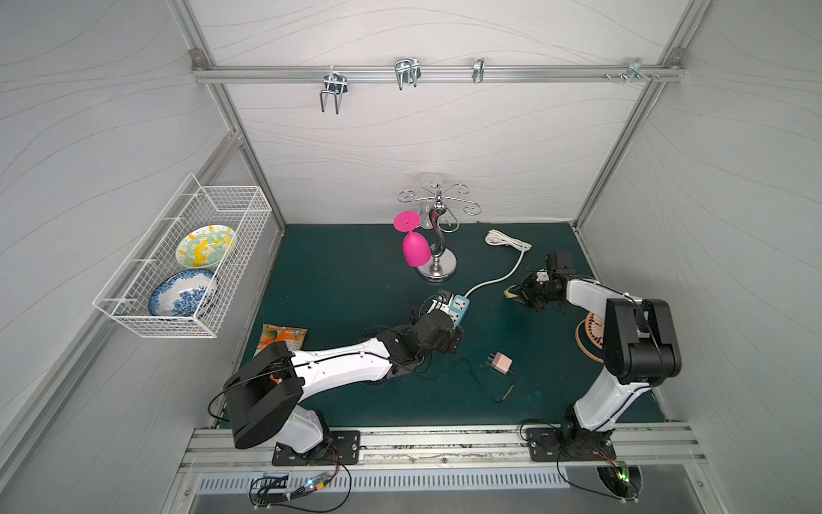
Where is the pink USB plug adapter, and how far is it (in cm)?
(500, 360), 86.6 cm
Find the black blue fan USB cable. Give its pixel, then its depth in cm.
(468, 361), 88.5 cm
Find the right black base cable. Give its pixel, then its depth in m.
(564, 479), 0.698 m
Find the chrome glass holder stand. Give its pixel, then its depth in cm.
(441, 265), 112.0 cm
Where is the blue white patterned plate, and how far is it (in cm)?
(180, 294), 63.5 cm
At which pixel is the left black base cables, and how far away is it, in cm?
(259, 498), 68.7 cm
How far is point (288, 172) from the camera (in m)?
1.078
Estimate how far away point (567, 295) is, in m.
0.714
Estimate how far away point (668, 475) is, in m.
0.717
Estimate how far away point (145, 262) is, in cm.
61.0
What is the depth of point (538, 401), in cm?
82.0
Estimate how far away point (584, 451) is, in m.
0.692
